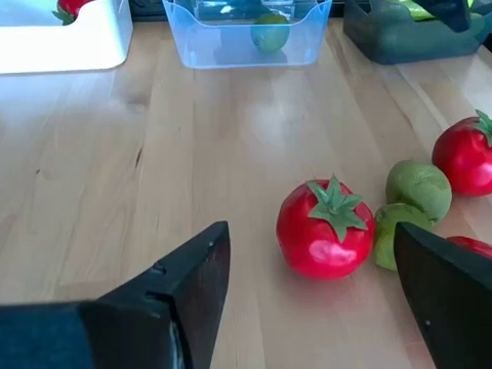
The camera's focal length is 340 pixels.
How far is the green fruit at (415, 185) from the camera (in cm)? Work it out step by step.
True span ≈ 5.2 cm
Opposite edges: (388, 174), (450, 200)
Span in the image = √((450 - 388)² + (200 - 174)²) = 67 px
Depth = focal length × true span / span in the image = 340 × 5.2 / 67 = 26.4 cm
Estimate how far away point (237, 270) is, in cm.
25.1
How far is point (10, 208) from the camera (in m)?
0.275
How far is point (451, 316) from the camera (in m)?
0.079
